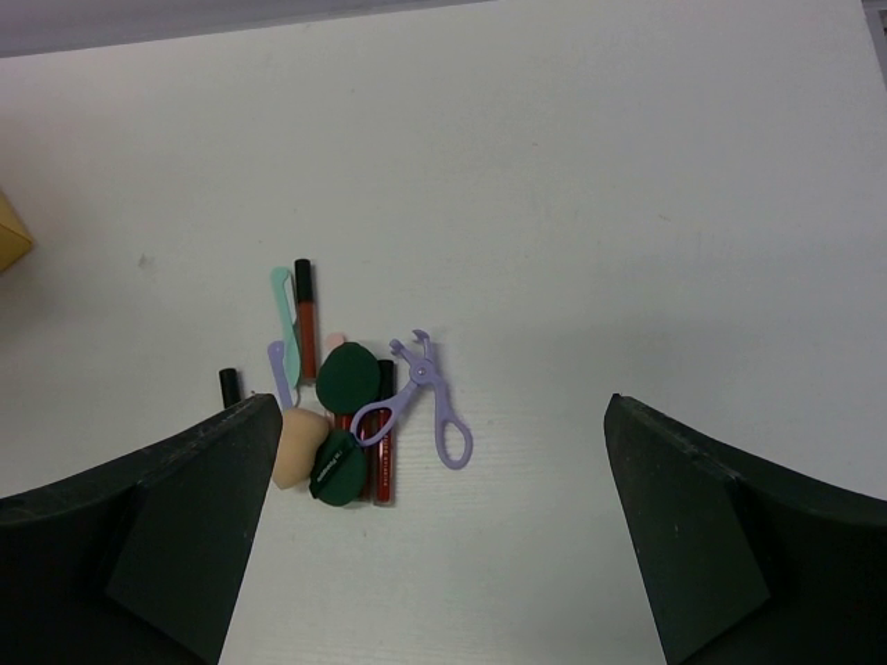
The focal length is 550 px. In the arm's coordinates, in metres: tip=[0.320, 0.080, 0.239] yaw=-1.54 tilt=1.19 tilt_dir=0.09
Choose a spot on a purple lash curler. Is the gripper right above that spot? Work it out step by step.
Purple lash curler: pixel (423, 367)
Spot straight below the gripper: (496, 473)
Offset right in the image: about -0.048 m
Offset up in the image: about 0.073 m
Image right, in the arm's axes = (cos(yaw), sin(yaw)) = (cos(-1.54), sin(-1.54)) = (0.031, -1.000)
Image up, in the arm's axes = (-sin(yaw), cos(yaw)) = (1.000, 0.031)
Move = offset right * image right + offset up * image up = -0.048 * (0.031, -1.000) + 0.073 * (1.000, 0.031) = (0.072, 0.050) m
New position = tip + move = (0.320, 0.080) + (0.072, 0.050) = (0.392, 0.130) m
Distance to move = sqrt(0.072^2 + 0.050^2) = 0.088 m
Lined up (within 0.02 m)? 0.088 >= 0.02, so no
